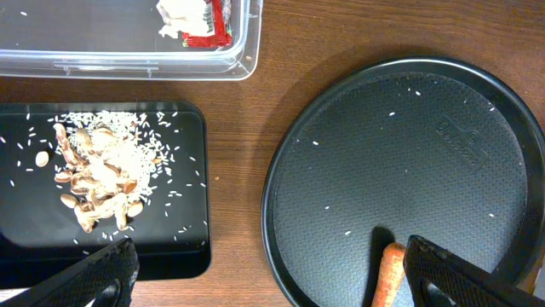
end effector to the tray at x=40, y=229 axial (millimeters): 168
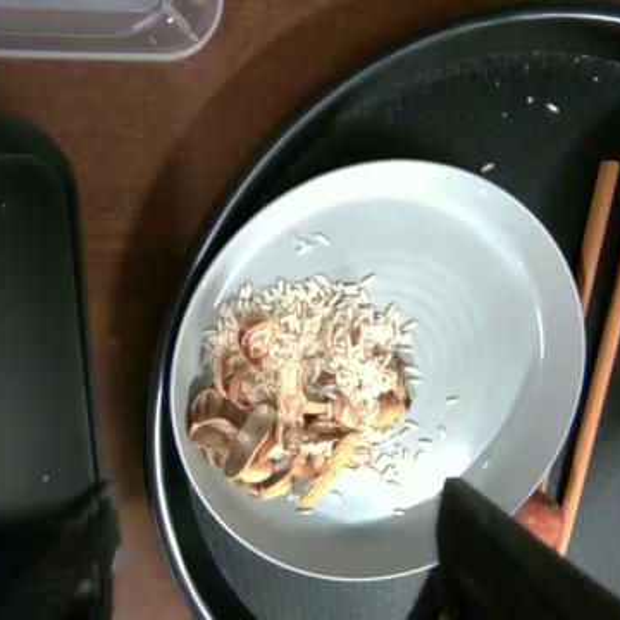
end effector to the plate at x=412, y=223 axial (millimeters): 163
